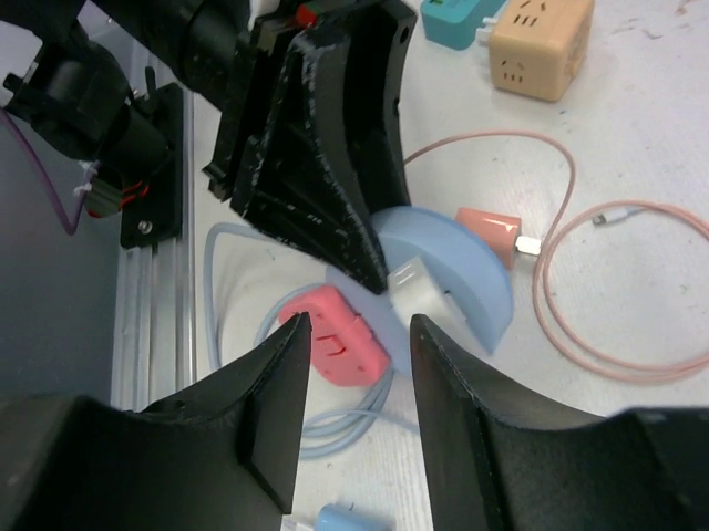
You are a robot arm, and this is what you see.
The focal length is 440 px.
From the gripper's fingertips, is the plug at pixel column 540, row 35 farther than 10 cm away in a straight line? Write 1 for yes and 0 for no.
1

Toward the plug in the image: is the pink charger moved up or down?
up

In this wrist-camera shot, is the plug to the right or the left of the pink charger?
right

